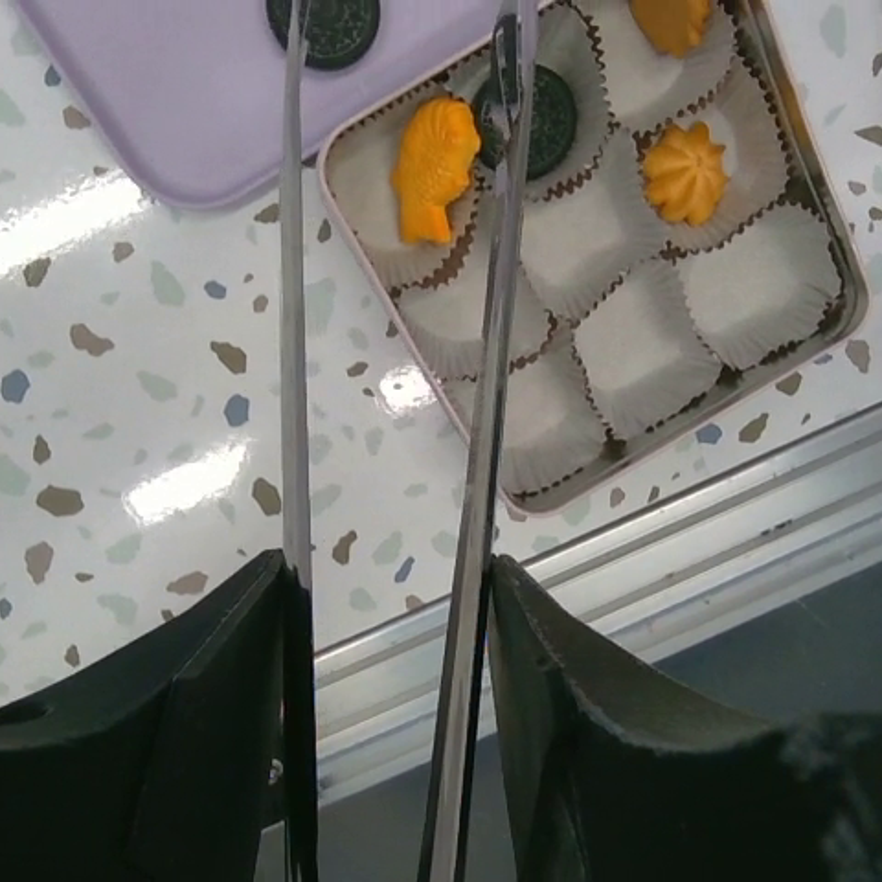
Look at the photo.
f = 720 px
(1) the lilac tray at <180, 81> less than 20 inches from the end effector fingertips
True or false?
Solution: True.
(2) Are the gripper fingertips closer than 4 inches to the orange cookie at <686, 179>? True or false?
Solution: False.
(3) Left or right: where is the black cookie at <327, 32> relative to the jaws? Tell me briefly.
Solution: My answer: left.
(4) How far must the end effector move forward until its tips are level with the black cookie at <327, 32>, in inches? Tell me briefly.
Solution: 9.3 inches from the fingertips.
